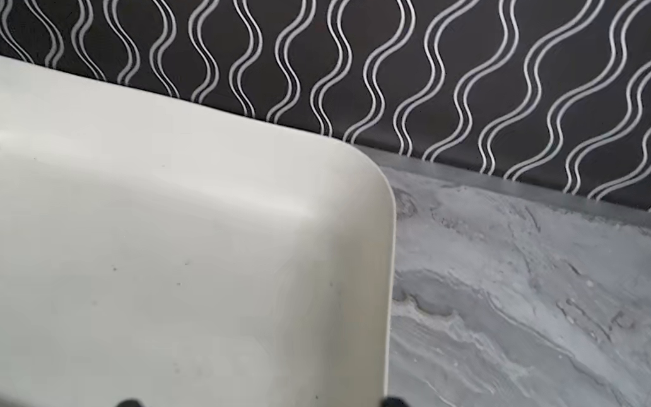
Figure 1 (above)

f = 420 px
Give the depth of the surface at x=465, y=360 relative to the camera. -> That's 12.3 inches.
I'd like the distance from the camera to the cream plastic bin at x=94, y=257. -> The camera is 11.7 inches from the cream plastic bin at x=94, y=257.
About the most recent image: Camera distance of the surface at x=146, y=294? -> Its depth is about 11.4 inches.
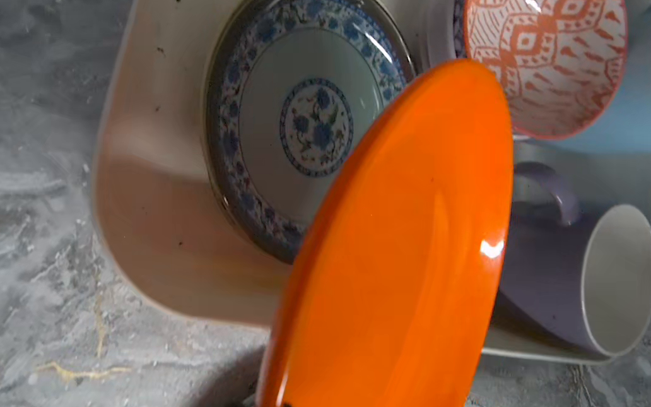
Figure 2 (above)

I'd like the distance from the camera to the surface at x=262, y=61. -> It's about 8.8 inches away.
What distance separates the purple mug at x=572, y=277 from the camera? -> The camera is 10.7 inches from the purple mug at x=572, y=277.
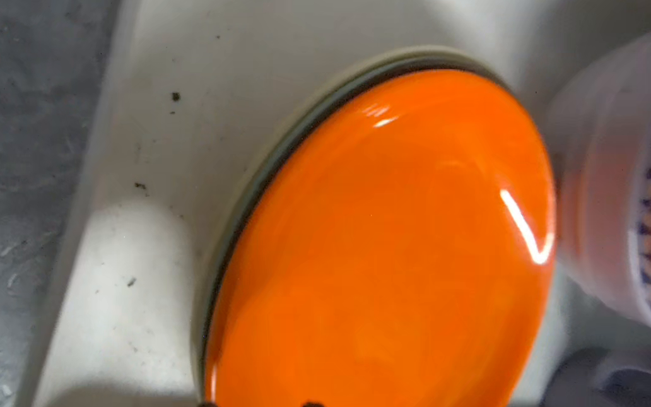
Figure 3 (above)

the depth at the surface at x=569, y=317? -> 10.6 inches.
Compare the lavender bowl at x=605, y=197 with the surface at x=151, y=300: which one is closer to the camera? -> The surface at x=151, y=300 is nearer.
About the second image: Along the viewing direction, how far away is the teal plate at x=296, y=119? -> Looks like 9.5 inches.
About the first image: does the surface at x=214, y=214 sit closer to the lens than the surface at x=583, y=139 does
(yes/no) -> yes
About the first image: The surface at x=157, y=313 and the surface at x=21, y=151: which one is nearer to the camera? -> Looks like the surface at x=157, y=313.
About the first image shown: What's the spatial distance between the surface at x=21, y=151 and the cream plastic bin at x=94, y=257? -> About 4.9 inches, straight-line.
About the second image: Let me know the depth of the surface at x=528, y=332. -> Estimated at 12.2 inches.
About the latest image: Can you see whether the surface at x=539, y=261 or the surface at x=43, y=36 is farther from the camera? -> Looks like the surface at x=539, y=261.
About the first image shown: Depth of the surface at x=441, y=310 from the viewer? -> Somewhere near 13.1 inches.
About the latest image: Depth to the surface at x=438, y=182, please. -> Somewhere near 5.8 inches.
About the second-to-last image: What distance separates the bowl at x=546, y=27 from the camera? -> Estimated at 12.1 inches.
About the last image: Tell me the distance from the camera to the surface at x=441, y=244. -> Around 6.2 inches.
